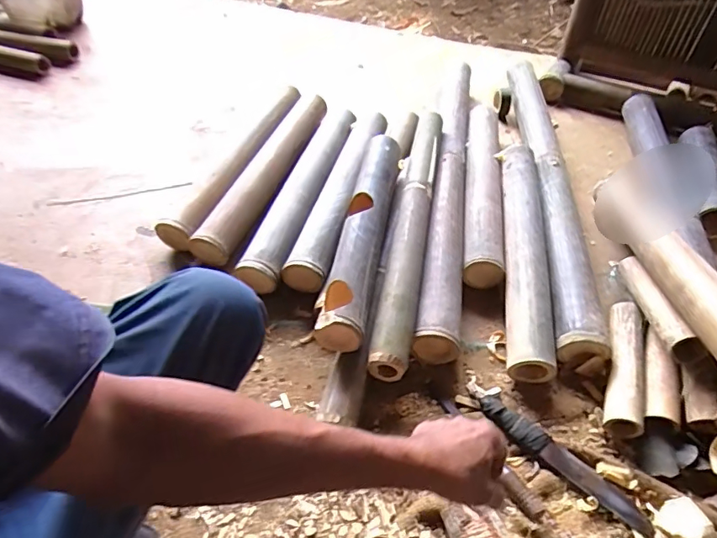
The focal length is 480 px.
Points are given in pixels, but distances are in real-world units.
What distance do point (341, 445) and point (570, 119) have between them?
47.04 inches

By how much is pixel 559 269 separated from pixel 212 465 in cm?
69.0

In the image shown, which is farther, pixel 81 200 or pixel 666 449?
pixel 81 200

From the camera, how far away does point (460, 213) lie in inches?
36.26

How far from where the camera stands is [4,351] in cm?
23.5

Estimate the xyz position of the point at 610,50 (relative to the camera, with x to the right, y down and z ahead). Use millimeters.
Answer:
(704, -611, 1333)

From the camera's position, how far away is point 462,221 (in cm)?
91.0

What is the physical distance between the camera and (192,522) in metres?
0.615

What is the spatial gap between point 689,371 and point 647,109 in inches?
29.86

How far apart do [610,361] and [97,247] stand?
36.97 inches

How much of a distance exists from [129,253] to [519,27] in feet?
6.525

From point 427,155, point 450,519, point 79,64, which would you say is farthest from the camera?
point 79,64

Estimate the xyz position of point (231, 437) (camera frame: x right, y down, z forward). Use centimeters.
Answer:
(-8.9, 11.8, 33.5)

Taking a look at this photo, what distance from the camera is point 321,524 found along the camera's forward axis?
0.621m

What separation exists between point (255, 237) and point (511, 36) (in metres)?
1.768

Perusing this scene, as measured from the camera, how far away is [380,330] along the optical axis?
71.6 cm

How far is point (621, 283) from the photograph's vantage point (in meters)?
0.872

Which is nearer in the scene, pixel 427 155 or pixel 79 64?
pixel 427 155

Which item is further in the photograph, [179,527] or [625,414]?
[625,414]

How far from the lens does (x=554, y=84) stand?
1.318m

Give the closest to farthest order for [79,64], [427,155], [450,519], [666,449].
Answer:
[450,519] → [666,449] → [427,155] → [79,64]

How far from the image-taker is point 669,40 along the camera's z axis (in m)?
1.247

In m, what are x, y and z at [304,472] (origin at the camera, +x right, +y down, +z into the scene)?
(-0.042, 0.158, 0.372)
